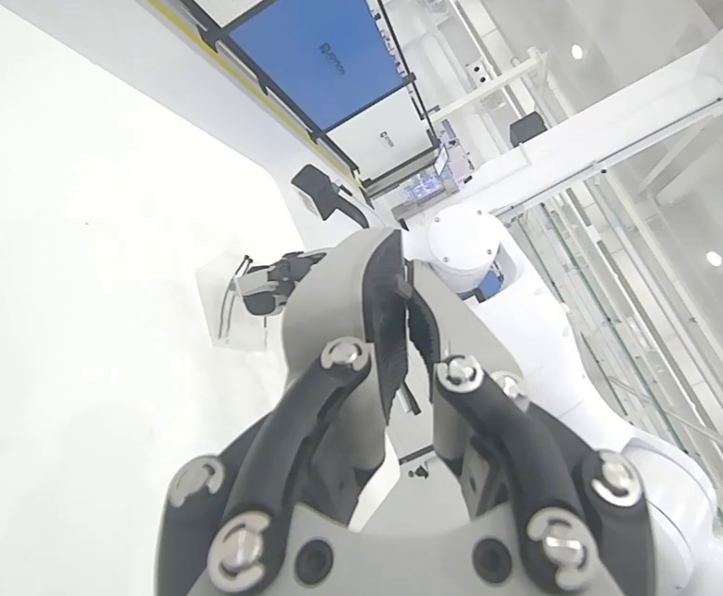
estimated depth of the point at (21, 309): 11.5in
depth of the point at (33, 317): 11.6in
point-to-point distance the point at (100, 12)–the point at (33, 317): 56.4in
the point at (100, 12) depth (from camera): 49.2in
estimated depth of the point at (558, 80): 149.9in
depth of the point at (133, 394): 13.6in
